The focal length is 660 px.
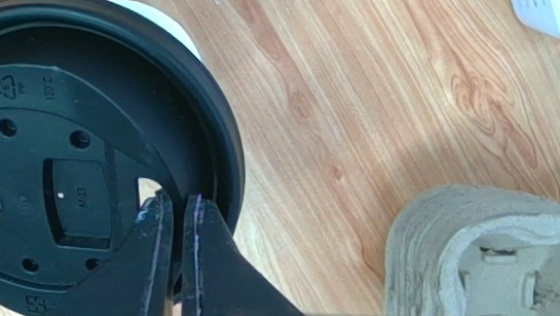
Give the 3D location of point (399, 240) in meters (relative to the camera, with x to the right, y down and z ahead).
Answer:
(0.065, 0.046, 0.393)

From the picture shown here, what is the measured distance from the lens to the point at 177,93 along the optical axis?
0.484 feet

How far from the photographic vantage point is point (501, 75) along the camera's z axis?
0.457 metres

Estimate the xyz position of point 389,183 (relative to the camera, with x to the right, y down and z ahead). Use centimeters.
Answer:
(6.9, 1.6, 44.7)

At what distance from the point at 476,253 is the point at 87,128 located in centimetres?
29.6

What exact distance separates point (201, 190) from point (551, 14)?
30.4cm

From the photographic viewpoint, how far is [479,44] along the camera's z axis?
1.482ft

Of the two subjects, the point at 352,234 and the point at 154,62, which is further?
the point at 352,234

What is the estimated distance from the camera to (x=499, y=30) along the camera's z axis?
45.4 cm

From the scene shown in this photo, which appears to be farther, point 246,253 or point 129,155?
point 246,253

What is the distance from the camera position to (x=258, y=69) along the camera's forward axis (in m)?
0.421

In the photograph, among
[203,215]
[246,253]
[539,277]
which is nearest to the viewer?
[203,215]

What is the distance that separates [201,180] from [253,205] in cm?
27.8

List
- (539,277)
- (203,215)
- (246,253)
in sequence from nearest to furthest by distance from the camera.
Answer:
(203,215)
(539,277)
(246,253)

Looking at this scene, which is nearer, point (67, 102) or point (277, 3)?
point (67, 102)

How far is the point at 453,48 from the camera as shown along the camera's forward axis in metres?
0.448

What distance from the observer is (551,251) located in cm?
39.4

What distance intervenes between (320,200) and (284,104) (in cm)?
6.6

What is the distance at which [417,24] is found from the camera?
44.1 centimetres

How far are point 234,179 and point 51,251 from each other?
0.047 meters

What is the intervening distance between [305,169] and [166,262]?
331 millimetres

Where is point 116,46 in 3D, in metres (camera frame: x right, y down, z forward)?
(-0.036, -0.025, 0.143)

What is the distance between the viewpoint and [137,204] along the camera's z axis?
14.6 centimetres
